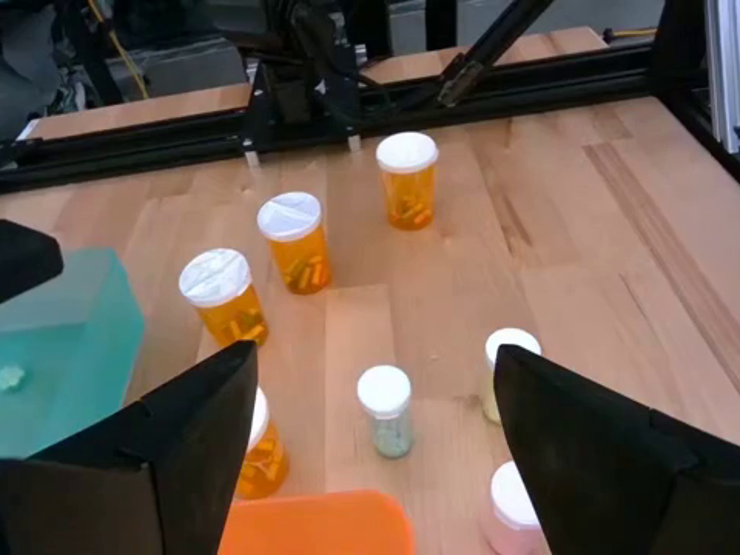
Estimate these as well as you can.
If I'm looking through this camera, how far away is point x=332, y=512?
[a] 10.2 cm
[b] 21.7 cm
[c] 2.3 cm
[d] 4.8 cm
[b]
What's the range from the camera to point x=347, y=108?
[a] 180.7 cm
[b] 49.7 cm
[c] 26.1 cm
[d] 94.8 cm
[b]
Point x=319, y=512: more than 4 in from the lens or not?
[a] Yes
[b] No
[a]
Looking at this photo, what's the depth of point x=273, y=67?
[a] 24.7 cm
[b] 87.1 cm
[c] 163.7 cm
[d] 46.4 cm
[d]
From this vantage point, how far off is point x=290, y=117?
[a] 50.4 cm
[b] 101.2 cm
[a]
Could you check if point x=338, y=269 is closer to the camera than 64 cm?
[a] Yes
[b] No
[a]
